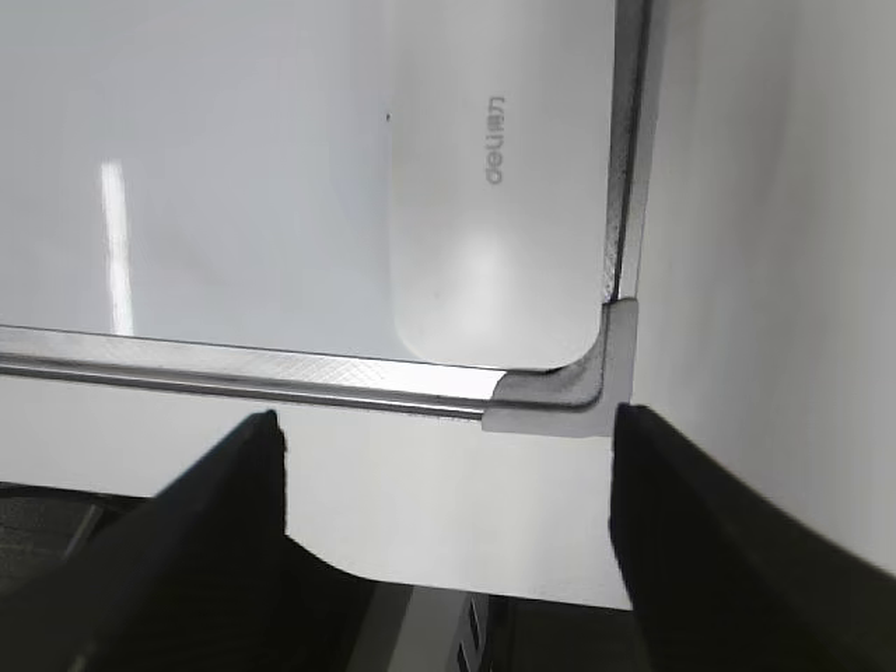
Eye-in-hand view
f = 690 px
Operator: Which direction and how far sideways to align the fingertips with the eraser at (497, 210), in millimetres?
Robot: 17 millimetres to the right
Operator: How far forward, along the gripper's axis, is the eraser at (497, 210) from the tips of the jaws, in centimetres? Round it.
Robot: 9 centimetres
